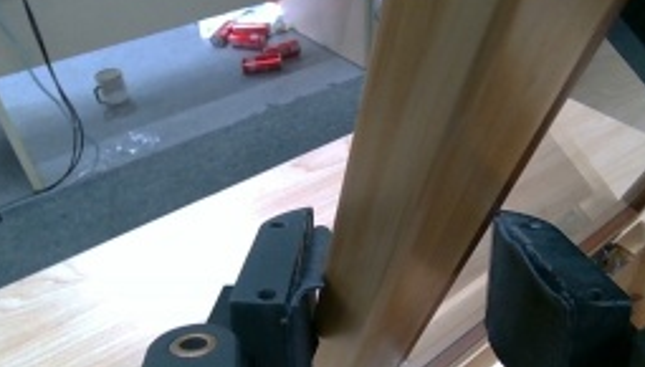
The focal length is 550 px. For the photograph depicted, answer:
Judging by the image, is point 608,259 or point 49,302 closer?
point 608,259

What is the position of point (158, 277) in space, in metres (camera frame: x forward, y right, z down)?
(0.381, -0.112, 0.065)

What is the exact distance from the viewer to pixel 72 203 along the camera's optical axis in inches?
59.67

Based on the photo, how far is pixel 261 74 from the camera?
6.815 feet

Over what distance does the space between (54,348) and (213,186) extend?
121.8 centimetres

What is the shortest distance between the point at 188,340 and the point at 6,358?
1.075 ft

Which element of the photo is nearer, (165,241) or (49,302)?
(49,302)

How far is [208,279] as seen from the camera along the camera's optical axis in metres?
0.375

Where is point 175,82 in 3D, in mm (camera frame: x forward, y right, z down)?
(2051, -526, -361)

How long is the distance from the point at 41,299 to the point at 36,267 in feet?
3.556

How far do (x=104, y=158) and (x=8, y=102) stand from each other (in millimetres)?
566

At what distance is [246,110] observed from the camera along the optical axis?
1876mm

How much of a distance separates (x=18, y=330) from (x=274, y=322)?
1.123 feet

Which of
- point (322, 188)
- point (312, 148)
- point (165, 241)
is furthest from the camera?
point (312, 148)

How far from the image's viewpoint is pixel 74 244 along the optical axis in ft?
4.550

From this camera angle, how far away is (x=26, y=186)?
1.587 metres

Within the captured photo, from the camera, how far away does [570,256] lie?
0.275ft

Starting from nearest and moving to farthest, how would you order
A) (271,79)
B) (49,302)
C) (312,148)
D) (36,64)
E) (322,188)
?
(49,302), (322,188), (36,64), (312,148), (271,79)

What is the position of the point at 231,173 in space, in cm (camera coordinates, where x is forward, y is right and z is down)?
(159.2, -25.7, -2.6)

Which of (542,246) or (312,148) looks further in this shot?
(312,148)

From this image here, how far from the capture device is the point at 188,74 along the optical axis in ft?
6.879

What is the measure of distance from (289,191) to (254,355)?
1.225 ft

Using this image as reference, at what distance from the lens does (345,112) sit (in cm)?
183.1
